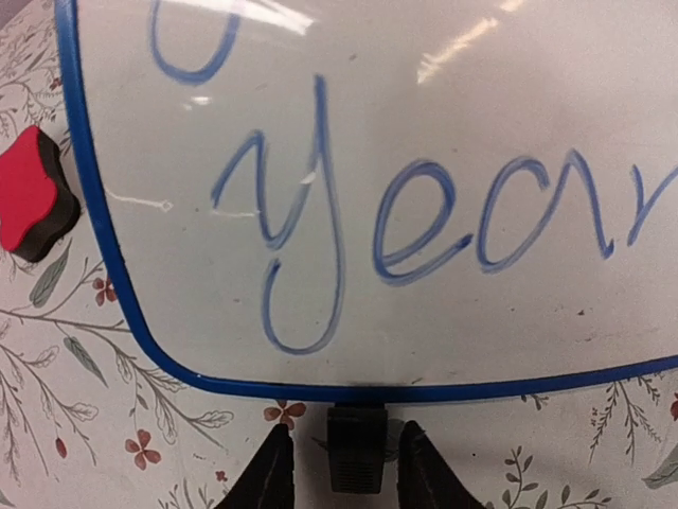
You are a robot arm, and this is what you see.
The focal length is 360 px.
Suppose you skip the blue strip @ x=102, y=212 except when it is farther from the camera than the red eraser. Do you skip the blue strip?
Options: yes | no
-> yes
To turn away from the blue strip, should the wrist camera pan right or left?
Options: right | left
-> right
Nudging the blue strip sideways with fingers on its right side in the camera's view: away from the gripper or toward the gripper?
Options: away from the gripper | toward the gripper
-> away from the gripper
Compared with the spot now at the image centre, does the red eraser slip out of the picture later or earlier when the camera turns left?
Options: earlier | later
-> later
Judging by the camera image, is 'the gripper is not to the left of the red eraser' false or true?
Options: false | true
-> true
